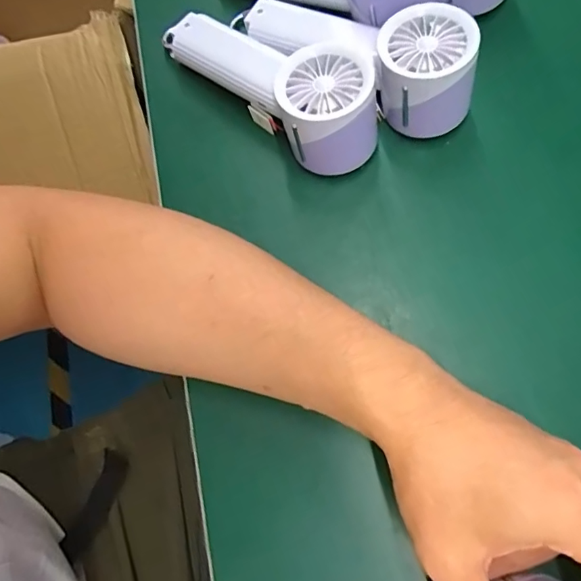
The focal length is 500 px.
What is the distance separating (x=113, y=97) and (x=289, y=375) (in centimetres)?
30.9

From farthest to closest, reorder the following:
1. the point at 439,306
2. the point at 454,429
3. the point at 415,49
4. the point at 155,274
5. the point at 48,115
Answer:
1. the point at 48,115
2. the point at 439,306
3. the point at 415,49
4. the point at 155,274
5. the point at 454,429

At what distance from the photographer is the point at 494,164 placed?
33.3 centimetres

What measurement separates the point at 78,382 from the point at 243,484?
93.6cm

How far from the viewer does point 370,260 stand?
0.331 m

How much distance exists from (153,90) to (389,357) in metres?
0.301

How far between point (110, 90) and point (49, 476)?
351 millimetres

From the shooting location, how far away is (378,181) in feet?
1.151

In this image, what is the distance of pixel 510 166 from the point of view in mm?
333

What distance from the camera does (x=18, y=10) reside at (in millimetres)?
1097

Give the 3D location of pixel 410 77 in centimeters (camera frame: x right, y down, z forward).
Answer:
(7.5, -13.2, 30.2)

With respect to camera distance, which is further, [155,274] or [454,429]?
[155,274]

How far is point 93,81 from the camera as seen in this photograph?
429mm

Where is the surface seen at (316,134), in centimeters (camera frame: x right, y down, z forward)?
(1.7, -9.7, 30.9)

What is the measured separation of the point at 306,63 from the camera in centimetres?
32.1

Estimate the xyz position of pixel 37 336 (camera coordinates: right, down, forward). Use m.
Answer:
(-0.534, 0.096, 1.104)

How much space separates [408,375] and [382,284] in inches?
3.75

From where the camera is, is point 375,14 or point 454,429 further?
point 375,14

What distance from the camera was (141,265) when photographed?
0.281 meters

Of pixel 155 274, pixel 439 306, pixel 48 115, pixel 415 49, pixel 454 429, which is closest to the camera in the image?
pixel 454 429

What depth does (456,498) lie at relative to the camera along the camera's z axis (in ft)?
0.728

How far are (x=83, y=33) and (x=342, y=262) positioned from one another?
307 millimetres

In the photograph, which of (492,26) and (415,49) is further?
(492,26)
